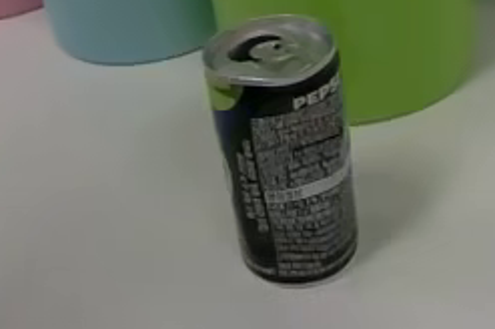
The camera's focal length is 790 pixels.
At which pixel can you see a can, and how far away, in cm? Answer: (x=285, y=151), 30.0 cm
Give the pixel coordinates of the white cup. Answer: No white cup visible.
